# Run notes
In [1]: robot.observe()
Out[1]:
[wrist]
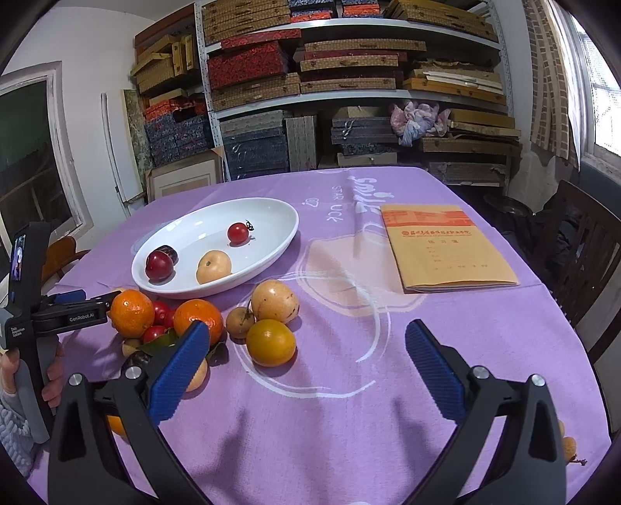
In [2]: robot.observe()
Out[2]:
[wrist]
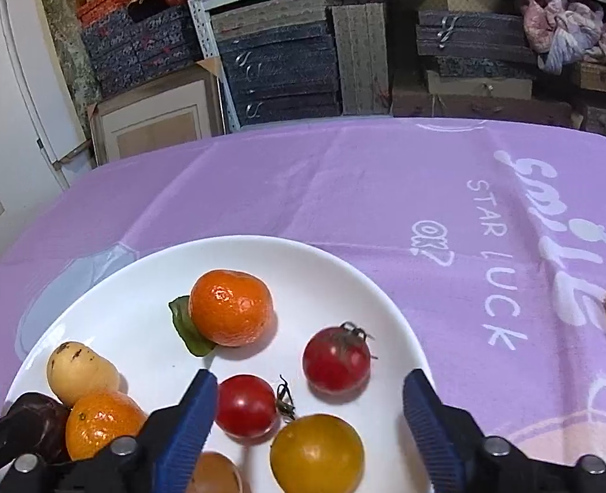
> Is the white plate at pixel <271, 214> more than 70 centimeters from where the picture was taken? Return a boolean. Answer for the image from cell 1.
False
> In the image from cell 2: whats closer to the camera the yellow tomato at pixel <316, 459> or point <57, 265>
Comparing the yellow tomato at pixel <316, 459> with point <57, 265>, the nearer to the camera is the yellow tomato at pixel <316, 459>.
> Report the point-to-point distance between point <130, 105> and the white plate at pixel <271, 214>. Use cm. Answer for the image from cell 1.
Measured in 3D, the distance from point <130, 105> to the white plate at pixel <271, 214> is 170.7 centimeters.
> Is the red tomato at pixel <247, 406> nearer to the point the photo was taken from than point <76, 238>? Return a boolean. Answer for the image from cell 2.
True
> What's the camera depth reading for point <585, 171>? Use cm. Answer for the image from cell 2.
Along the camera's viewing axis, point <585, 171> is 29.7 centimeters out.
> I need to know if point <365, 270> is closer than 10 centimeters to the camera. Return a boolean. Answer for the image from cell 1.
False
